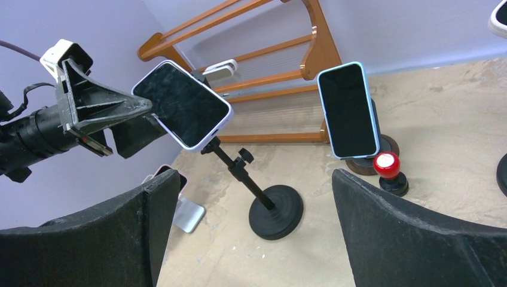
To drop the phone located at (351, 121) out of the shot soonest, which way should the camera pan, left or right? Left.
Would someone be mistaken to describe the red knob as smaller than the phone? No.
